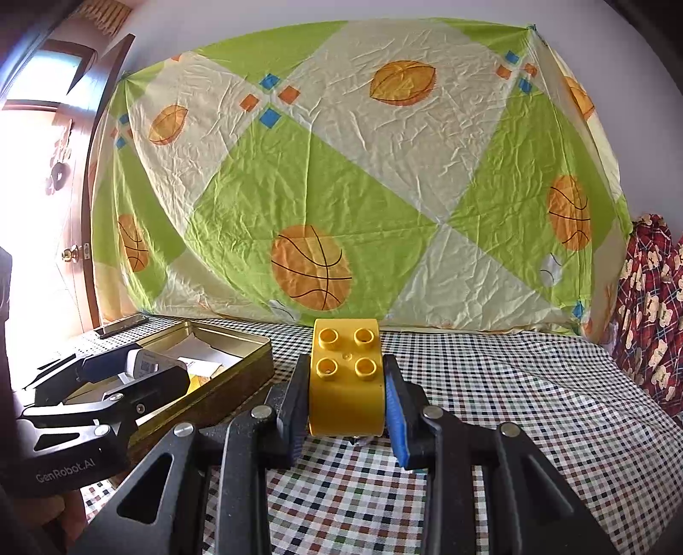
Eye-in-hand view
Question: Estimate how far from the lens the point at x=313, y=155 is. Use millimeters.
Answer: About 432 millimeters.

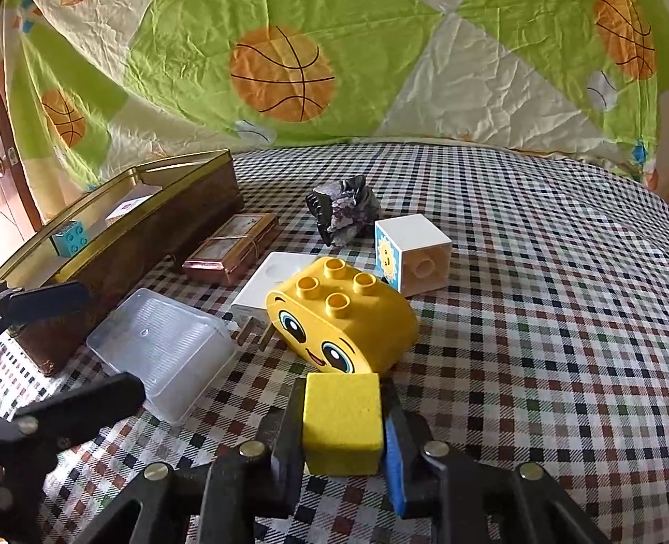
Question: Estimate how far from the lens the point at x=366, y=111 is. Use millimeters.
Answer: About 412 millimeters.

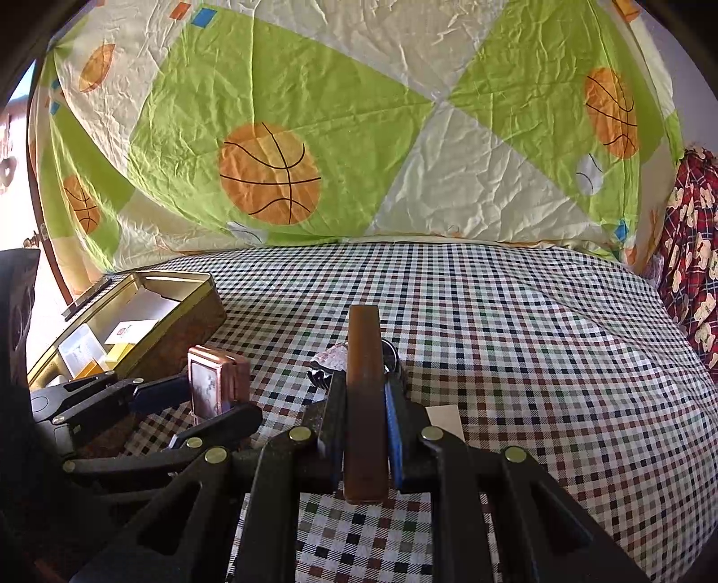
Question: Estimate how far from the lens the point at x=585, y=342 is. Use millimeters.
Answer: About 201 millimeters.

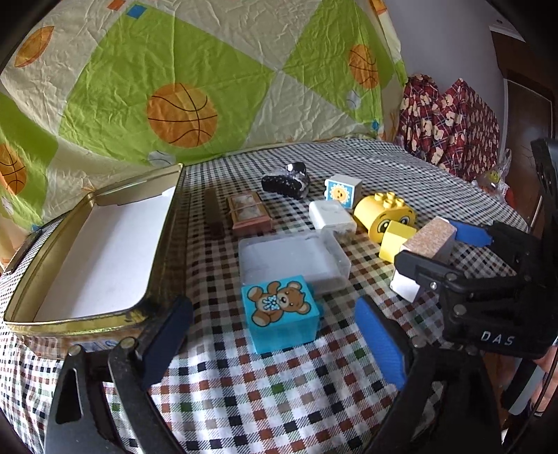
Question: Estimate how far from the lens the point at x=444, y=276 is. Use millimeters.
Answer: About 91 millimeters.

